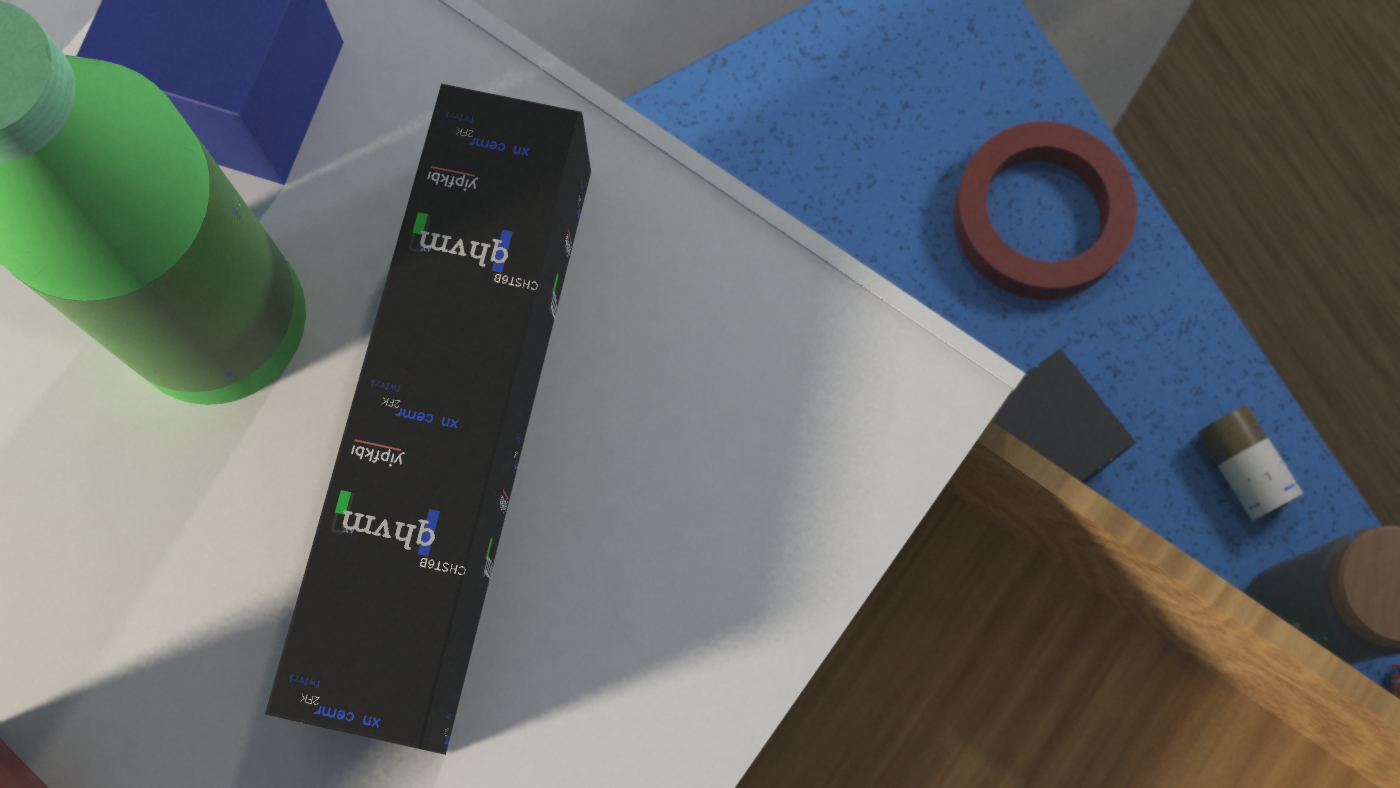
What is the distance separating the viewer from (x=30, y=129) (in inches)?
12.53

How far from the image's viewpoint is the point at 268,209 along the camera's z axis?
48.5 centimetres

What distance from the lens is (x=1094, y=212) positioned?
3.281 ft

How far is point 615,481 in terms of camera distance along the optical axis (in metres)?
0.464

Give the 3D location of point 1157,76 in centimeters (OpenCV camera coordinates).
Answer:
(47.8, -33.2, 165.9)

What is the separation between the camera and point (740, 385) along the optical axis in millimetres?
472

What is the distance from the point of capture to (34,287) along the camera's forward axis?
1.222ft

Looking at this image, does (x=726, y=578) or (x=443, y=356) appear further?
(x=726, y=578)

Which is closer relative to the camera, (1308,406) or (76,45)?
(76,45)

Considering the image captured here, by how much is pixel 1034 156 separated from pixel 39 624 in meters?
0.712

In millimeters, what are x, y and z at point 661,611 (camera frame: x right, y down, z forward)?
(-11, 62, 454)

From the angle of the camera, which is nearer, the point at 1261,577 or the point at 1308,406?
the point at 1261,577

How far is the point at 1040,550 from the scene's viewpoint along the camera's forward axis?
0.550 m

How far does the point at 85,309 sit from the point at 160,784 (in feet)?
0.467

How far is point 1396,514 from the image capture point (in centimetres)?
166.1

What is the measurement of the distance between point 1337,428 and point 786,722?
1.319 meters

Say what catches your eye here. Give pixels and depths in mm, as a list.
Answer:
- box (436, 424): 422 mm

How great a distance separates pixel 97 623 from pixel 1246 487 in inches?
26.98
